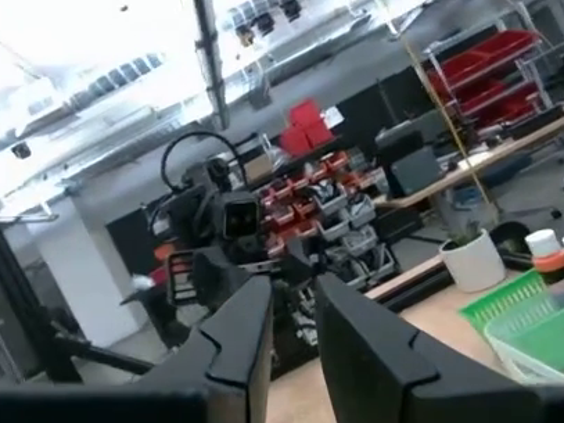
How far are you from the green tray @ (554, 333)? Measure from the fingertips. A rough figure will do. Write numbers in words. sixteen inches
